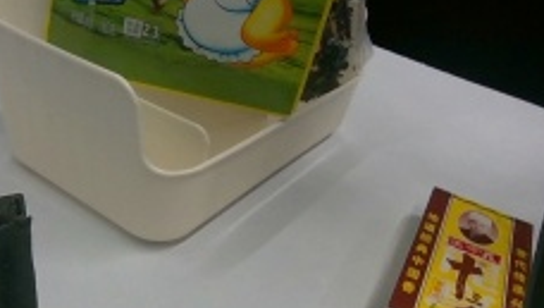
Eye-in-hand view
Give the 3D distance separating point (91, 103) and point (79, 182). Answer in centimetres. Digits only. 5.6
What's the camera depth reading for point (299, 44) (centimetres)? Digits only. 26.5
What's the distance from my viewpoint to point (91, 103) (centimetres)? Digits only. 22.4
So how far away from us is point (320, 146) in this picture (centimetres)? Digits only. 38.7
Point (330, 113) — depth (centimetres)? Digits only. 36.7
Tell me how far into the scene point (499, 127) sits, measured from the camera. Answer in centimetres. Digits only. 48.2
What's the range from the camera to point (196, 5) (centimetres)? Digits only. 25.8
